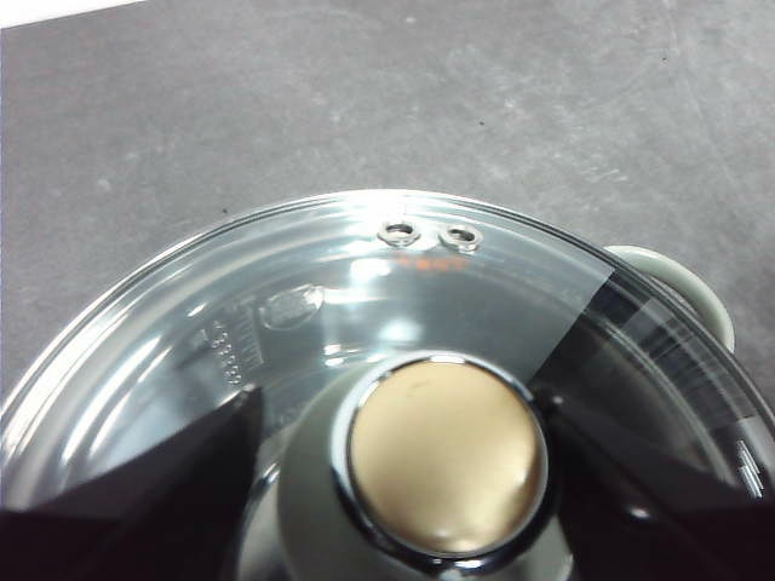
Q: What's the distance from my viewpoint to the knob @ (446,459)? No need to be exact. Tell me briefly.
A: Roughly 11 cm.
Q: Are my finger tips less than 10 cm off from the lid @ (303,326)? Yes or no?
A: yes
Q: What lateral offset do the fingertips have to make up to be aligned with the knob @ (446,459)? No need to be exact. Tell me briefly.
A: 1 cm to the right or so.
